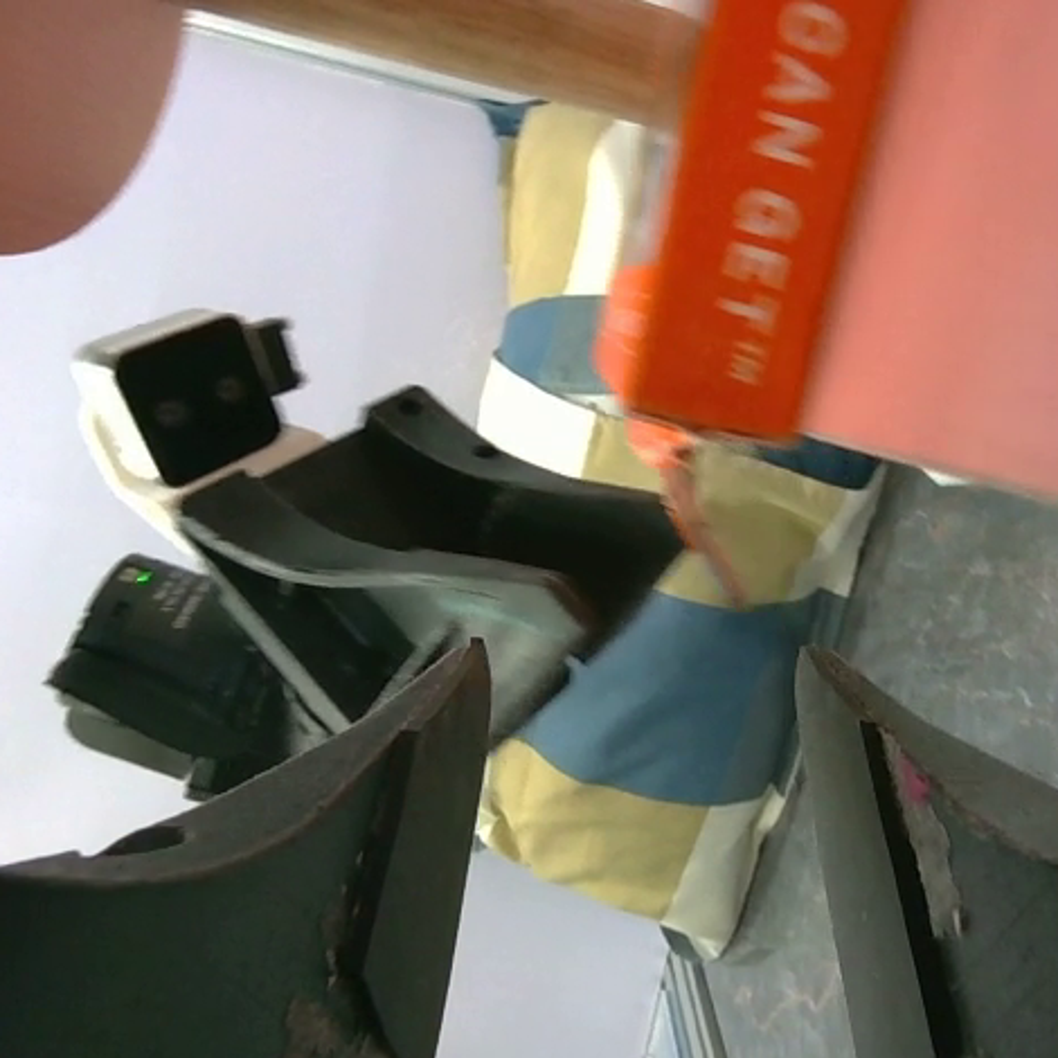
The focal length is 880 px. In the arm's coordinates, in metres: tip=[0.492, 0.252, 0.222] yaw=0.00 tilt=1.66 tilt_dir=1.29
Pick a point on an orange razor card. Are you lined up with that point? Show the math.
Orange razor card: at (761, 226)
Going straight down, the gripper lands: right of the picture
Gap right in the picture: about 0.073 m, after correcting for the viewing angle (in raw pixels, the point is left of the landing spot)
Gap up in the picture: about 0.003 m
Picture right, in the arm's axes = (cos(yaw), sin(yaw)) = (cos(0.00), sin(0.00)) = (1.000, 0.000)
Picture up, in the arm's axes = (-sin(yaw), cos(yaw)) = (0.000, 1.000)
Move = gap right * picture right + gap up * picture up = 0.073 * (1.000, 0.000) + 0.003 * (0.000, 1.000) = (0.073, 0.003) m
New position = tip + move = (0.492, 0.252) + (0.073, 0.003) = (0.565, 0.255) m
Distance to move = sqrt(0.073^2 + 0.003^2) = 0.073 m
Lined up (within 0.02 m)? 0.073 >= 0.02, so no
